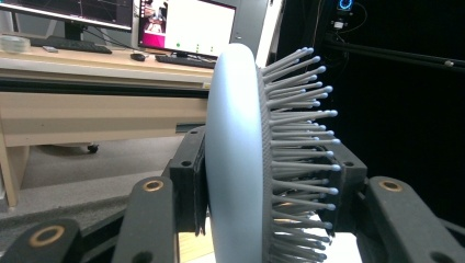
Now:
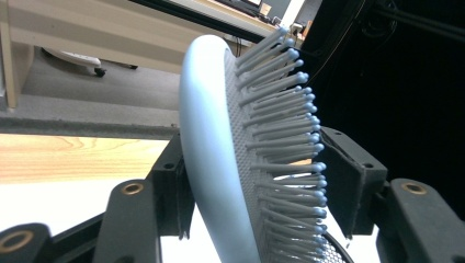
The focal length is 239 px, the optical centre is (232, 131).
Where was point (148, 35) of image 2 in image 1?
[130, 111]
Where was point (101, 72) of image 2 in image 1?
[94, 148]
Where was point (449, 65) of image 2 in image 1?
[401, 82]
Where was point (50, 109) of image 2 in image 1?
[50, 197]
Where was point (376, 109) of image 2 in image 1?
[353, 130]
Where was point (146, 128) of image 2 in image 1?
hidden
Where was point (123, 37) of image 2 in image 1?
[107, 118]
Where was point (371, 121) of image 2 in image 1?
[352, 142]
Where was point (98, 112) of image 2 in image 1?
[95, 189]
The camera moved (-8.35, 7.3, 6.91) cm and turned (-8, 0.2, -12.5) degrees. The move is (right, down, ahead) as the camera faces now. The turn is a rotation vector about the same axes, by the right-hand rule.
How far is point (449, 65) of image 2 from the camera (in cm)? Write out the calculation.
Same point in image 1: (401, 82)
Lens distortion: small
Without the rotation = (401, 82) rotated by (8, -0.2, 12.5) degrees = (415, 86)
Shift in x = 415 - 449 = -34 px
Pixels from centre = 415 - 232 = 183 px
Depth = (focal length * move right - pixels from centre * move ahead) / shift = (239 * (-8.35) - 183 * 6.91) / (-34) = (-1995.65 - 1264.53) / (-34) = -3260.18 / (-34) = 95.9 cm
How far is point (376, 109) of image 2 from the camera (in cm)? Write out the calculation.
Same point in image 1: (353, 130)
Lens distortion: small
Without the rotation = (353, 130) rotated by (8, -0.2, 12.5) degrees = (353, 123)
Shift in x = 353 - 376 = -23 px
Pixels from centre = 353 - 232 = 121 px
Depth = (focal length * move right - pixels from centre * move ahead) / shift = (239 * (-8.35) - 121 * 6.91) / (-23) = (-1995.65 - 836.11) / (-23) = -2831.76 / (-23) = 123.1 cm
